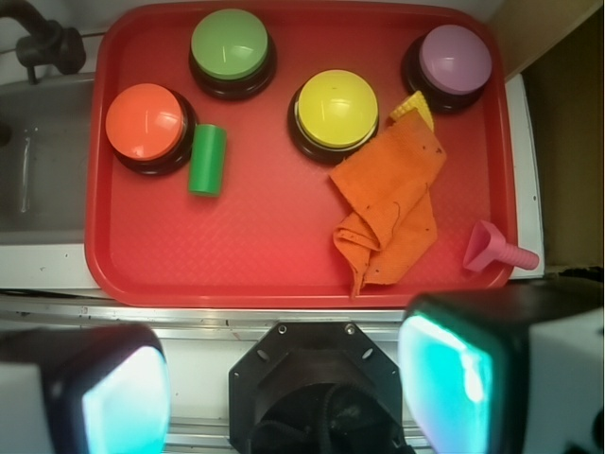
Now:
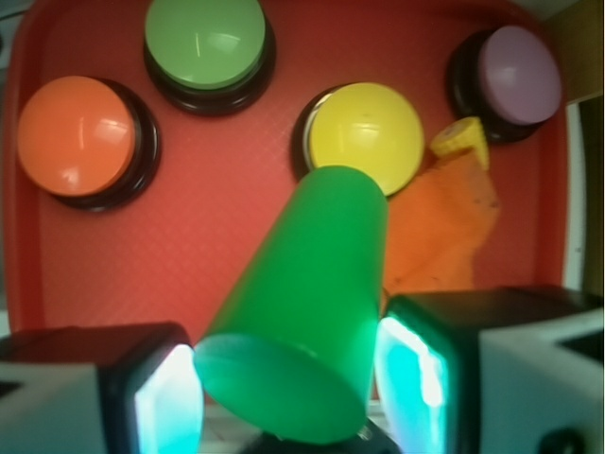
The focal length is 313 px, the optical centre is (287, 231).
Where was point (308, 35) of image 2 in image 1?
[299, 46]
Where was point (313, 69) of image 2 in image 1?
[303, 68]
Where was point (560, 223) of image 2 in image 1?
[507, 170]
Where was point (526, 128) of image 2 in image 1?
[466, 97]
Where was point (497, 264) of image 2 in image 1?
[456, 205]
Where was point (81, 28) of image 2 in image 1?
[147, 48]
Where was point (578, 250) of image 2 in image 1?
[534, 198]
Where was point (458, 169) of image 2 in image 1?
[406, 125]
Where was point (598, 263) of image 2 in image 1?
[556, 207]
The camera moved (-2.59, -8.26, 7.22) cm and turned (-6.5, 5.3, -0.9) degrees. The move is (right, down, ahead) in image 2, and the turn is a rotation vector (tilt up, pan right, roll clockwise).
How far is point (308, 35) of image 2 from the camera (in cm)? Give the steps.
Match in image 1: (299, 46)
Lens distortion: too large to triangulate
Depth ≈ 20.9 cm
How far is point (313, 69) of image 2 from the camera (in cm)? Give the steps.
Match in image 1: (303, 68)
Lens distortion: small
Corrected for the turn = (303, 68) rotated by (6.5, -5.3, 0.9) degrees = (277, 20)
Disparity in y = 20 - 69 = -49 px
Pixels from centre = 20 - 231 = -211 px
Depth = (focal length * move down - pixels from centre * move ahead) / disparity = (313 * (-8.26) - (-211) * 7.22) / (-49) = (-2585.38 - (-1523.42)) / (-49) = -1061.96 / (-49) = 21.7 cm
